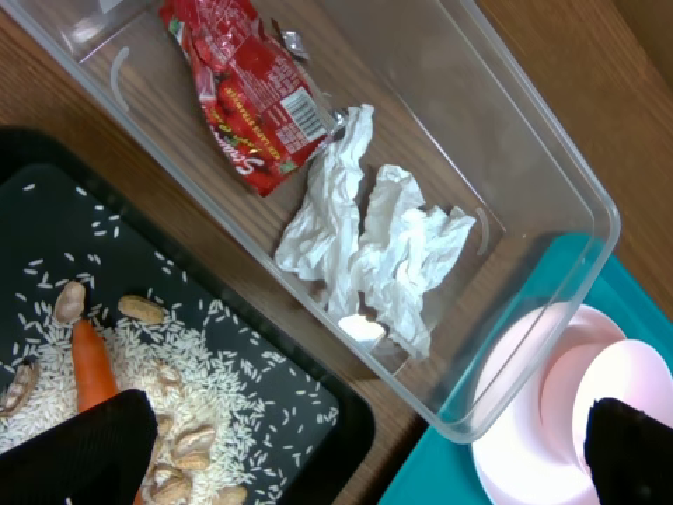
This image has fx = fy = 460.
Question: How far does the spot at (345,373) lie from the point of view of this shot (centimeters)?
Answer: approx. 32.6 centimeters

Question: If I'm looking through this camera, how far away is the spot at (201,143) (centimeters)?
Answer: approx. 29.7 centimeters

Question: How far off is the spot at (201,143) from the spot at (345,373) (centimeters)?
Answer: approx. 18.4 centimeters

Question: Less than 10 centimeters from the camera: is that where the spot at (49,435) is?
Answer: yes

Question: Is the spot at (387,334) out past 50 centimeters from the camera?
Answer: no

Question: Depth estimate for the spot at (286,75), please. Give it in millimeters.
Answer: approx. 286 millimeters

